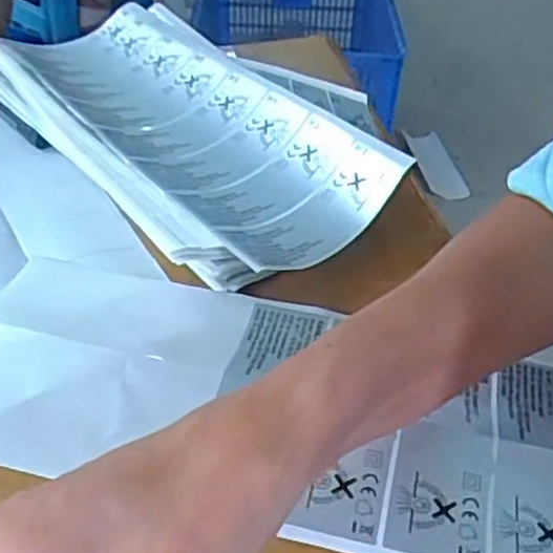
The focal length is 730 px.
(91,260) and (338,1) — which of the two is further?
(338,1)

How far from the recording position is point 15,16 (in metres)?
2.176

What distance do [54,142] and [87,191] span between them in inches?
1.87

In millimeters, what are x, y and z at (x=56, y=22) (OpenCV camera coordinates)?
(-672, -775, 2205)

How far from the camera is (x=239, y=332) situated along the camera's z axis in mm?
369

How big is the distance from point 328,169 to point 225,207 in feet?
0.216

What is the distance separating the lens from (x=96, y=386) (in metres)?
0.339

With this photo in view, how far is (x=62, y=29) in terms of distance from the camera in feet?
7.316

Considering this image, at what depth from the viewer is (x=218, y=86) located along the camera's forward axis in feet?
1.646

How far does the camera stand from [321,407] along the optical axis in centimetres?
21.4

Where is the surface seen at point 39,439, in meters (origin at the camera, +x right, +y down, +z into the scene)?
(-0.105, 0.072, 0.324)

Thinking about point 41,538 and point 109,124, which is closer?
point 41,538

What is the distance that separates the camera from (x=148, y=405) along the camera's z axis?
33.2 centimetres

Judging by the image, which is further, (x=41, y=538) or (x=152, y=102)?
(x=152, y=102)

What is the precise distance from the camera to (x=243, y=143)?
1.534 feet

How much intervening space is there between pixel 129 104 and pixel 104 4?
6.315 ft

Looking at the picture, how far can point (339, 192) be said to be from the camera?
0.421m

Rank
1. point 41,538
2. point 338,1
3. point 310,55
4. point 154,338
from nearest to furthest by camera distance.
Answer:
point 41,538, point 154,338, point 310,55, point 338,1

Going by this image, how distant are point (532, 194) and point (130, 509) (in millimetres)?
222

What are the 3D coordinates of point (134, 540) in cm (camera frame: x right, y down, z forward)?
(-3.6, 6.6, 18.4)

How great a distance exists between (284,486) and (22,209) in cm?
31.5

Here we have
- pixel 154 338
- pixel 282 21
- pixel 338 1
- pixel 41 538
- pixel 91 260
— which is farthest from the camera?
pixel 282 21

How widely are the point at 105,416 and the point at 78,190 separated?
0.628ft
